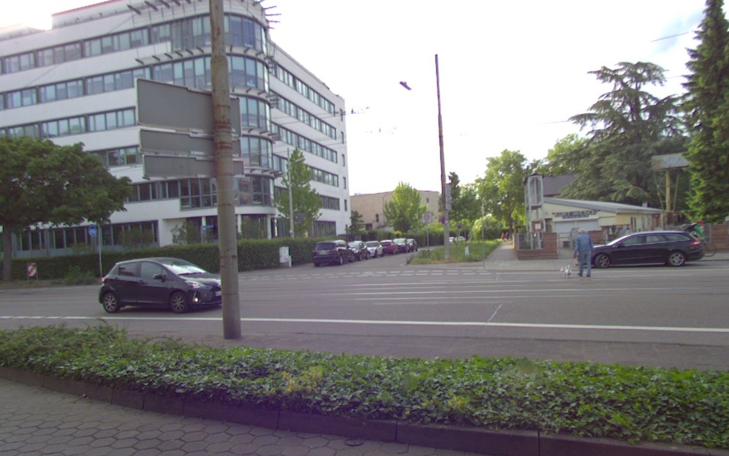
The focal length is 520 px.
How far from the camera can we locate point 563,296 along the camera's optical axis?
44.7ft

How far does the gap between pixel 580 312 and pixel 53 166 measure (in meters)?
28.8

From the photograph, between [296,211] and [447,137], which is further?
[296,211]

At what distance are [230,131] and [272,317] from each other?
16.5 ft

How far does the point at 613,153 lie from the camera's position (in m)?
74.9

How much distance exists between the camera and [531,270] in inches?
971

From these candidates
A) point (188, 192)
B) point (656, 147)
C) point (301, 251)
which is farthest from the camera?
point (656, 147)

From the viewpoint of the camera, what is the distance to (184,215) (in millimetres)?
41167

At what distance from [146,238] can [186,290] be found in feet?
91.4

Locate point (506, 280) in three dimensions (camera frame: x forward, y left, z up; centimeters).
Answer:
(1933, -515, -186)

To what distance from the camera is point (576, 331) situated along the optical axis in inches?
366

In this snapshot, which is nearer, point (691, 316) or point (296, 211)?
point (691, 316)

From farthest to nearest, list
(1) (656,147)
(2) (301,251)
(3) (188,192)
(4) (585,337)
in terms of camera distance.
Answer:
(1) (656,147), (3) (188,192), (2) (301,251), (4) (585,337)

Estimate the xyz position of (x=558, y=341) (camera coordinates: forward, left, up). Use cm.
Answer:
(811, -295, -168)

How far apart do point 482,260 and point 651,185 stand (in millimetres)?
48376

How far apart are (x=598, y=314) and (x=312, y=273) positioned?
67.4 feet

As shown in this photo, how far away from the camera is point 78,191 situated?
29927 mm

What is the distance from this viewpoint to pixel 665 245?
75.7ft

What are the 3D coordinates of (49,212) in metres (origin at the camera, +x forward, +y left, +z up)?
(30.55, 19.01, 0.93)

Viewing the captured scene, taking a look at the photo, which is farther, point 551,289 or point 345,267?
point 345,267

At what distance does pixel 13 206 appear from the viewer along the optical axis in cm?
2981

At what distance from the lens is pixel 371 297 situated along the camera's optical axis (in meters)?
15.7

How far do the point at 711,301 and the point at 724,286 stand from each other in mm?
3094
